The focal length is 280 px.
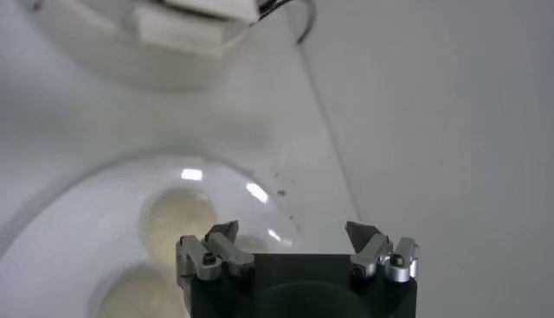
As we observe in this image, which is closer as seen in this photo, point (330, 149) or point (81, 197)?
point (81, 197)

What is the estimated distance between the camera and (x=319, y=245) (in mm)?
415

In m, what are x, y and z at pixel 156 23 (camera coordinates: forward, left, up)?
(0.303, 0.134, 0.147)

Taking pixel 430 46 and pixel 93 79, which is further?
pixel 430 46

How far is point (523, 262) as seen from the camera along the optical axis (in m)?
0.327

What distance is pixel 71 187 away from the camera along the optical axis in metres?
0.273

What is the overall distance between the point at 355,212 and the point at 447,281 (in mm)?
159

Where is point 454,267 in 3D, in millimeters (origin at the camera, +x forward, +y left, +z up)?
(394, -244, -150)

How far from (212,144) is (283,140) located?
0.116 meters

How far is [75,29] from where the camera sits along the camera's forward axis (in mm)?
333

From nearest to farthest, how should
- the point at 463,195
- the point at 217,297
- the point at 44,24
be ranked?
the point at 217,297 → the point at 44,24 → the point at 463,195

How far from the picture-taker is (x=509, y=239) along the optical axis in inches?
13.25

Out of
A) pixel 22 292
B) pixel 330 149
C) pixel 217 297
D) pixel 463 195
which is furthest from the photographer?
pixel 330 149

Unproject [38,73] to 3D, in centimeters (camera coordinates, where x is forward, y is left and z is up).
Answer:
(30.2, 26.0, 9.3)

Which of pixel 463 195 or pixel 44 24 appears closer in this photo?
pixel 44 24

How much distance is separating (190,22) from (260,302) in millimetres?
293

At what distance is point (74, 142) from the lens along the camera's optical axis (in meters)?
0.299

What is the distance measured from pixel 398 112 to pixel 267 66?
0.741 feet

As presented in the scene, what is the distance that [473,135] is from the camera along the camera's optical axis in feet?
1.198

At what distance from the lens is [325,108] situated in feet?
1.642

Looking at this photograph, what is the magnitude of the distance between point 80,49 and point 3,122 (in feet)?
0.369

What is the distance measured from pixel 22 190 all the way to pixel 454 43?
0.529 m

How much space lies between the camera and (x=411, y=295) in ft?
0.455
